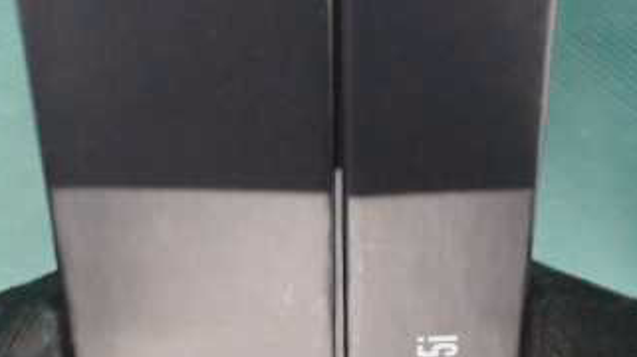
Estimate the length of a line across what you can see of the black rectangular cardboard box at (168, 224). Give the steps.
Physical span ≈ 3.2 cm
Edges: (54, 225), (334, 224)
Span in pixels = √((334 - 54)² + (225 - 224)²) = 280 px
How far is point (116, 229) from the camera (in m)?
0.143
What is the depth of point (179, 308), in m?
0.148
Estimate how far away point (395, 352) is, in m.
0.151
